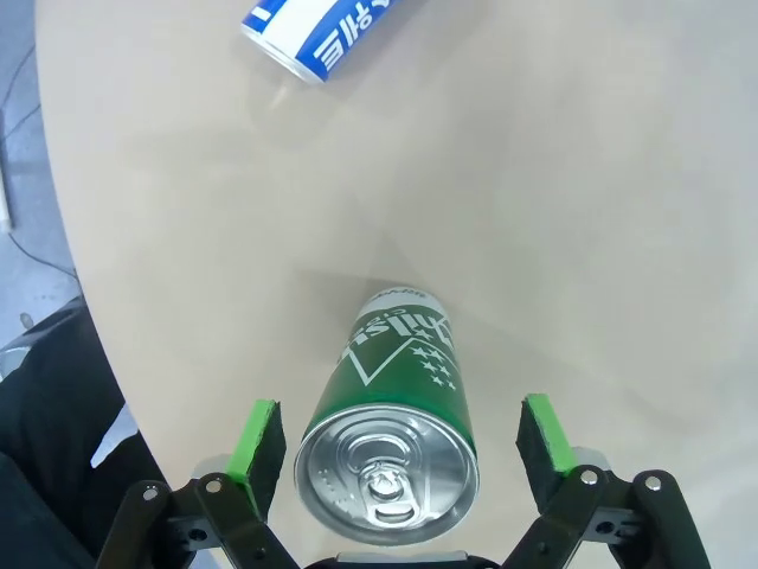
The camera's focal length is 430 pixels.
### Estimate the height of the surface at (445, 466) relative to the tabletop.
12.8 centimeters.

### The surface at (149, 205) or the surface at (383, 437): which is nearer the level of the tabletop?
The surface at (149, 205).

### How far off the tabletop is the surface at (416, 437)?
12.9 centimeters.

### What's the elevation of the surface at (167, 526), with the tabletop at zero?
16.4 centimeters.

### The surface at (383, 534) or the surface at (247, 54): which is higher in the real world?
The surface at (383, 534).

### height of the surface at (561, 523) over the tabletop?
16.1 centimeters.

